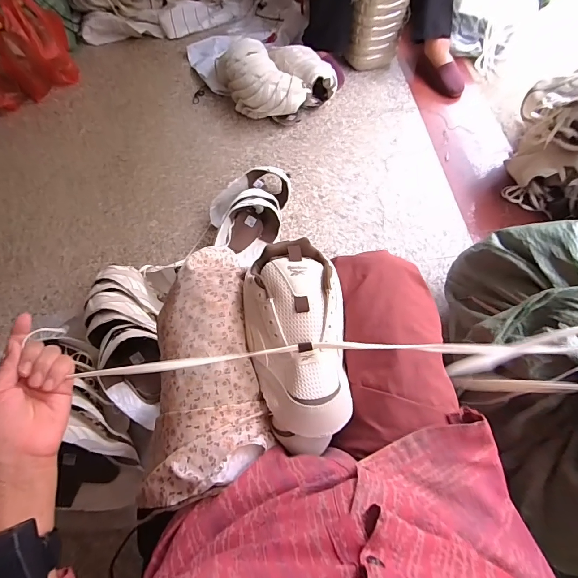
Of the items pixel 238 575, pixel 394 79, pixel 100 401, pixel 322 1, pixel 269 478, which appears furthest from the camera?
pixel 394 79

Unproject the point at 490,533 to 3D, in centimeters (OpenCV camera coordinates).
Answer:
(18.9, 23.2, 34.8)

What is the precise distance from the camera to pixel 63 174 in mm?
1093

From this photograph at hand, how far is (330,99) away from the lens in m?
1.208

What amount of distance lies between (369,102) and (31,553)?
4.449ft

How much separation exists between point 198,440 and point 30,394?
17.0 centimetres

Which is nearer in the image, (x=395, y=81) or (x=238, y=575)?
(x=238, y=575)

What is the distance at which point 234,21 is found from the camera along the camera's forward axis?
1.433 meters

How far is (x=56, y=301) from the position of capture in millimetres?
904

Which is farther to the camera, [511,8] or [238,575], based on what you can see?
[511,8]

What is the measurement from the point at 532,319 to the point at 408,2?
107.2 cm

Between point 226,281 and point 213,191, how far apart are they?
0.710 m

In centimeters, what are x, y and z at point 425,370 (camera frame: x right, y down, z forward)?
(15.0, 9.1, 40.4)

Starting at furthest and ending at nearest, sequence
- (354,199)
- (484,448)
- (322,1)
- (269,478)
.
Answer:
(322,1) → (354,199) → (484,448) → (269,478)

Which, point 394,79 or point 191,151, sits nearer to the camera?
point 191,151

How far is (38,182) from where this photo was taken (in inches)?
42.63

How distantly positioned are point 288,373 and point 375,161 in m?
0.896

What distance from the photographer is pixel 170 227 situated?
1.011 m

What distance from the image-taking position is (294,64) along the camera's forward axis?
3.735ft

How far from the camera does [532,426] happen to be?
1.965 ft

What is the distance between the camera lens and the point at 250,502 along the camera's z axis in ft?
1.059

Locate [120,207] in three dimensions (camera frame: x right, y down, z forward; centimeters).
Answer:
(-52.0, -25.0, 103.7)

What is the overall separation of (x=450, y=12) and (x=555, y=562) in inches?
55.60
